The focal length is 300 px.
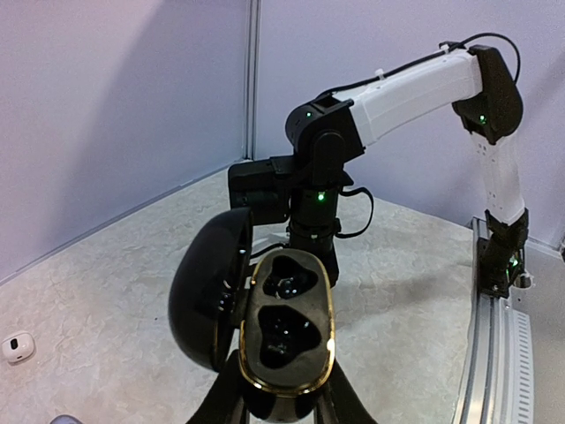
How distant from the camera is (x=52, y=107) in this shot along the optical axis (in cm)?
42.8

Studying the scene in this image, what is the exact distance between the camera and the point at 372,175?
822 mm

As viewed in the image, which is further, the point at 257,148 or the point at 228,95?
the point at 257,148

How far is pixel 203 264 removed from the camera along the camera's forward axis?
68 millimetres

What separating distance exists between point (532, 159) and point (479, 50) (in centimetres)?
50.7

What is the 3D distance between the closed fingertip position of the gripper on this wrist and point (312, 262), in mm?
37

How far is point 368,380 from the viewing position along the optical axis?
1.060 feet

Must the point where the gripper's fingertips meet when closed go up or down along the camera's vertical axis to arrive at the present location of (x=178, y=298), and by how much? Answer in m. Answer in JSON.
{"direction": "up", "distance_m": 0.034}

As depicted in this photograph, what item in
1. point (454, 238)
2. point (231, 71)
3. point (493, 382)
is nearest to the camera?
point (493, 382)

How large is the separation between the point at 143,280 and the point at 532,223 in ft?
3.01

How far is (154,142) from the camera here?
67.4cm

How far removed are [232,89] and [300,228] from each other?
651 mm

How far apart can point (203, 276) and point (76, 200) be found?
0.62m

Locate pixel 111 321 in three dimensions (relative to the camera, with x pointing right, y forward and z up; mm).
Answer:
(-247, 372, -166)

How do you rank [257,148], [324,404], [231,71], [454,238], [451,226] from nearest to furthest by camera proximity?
1. [324,404]
2. [454,238]
3. [451,226]
4. [231,71]
5. [257,148]

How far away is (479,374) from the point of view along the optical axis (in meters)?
0.31

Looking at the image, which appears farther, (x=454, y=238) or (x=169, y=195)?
(x=169, y=195)

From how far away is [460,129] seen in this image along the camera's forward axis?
64.0 cm

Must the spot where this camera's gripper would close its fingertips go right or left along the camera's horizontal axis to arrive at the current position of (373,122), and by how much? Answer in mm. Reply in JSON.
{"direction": "right", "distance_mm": 96}

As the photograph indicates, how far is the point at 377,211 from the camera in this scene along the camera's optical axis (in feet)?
2.30

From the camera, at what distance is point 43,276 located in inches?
16.67

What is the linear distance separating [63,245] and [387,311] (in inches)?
25.19

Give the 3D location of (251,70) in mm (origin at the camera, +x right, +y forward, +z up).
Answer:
(-91, 879, 433)

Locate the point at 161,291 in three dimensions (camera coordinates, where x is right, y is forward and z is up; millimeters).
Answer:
(-188, 439, -132)

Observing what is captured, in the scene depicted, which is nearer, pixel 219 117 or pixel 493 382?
pixel 493 382

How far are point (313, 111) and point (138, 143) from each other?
0.50m

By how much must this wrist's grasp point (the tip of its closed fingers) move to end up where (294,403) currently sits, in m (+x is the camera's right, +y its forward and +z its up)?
(0.003, -0.034, 0.009)
